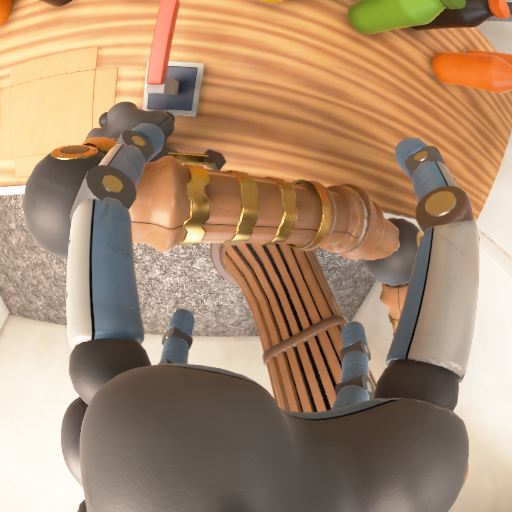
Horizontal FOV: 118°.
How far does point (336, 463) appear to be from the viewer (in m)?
0.03

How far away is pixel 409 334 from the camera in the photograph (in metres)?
0.05

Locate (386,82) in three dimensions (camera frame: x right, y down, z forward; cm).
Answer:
(27.1, -36.0, 38.0)

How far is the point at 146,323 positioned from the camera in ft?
6.27

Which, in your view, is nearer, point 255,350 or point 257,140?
point 257,140

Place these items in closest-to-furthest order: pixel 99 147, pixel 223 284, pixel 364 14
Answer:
pixel 99 147
pixel 364 14
pixel 223 284

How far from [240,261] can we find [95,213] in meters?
1.13

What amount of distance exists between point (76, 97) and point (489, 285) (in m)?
1.86

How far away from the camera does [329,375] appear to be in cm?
73.8

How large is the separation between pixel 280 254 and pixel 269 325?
335 millimetres

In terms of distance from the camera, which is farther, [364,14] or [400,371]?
[364,14]

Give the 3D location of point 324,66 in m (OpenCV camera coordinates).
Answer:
(0.127, -0.352, 0.357)

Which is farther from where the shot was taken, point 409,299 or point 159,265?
point 159,265

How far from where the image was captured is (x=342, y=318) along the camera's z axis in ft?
2.82

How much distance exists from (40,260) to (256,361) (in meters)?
1.94

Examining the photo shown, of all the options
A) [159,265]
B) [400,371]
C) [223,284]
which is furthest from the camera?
[223,284]

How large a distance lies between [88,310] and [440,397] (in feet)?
0.28

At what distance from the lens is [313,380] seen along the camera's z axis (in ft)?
2.42

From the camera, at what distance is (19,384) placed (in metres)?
1.18

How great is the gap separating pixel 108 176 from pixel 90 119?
42.6 centimetres

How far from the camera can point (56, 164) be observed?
108 millimetres

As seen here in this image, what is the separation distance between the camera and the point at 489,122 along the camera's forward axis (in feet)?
1.43

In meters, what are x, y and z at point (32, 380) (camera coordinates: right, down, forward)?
(-1.821, 1.014, 1.261)
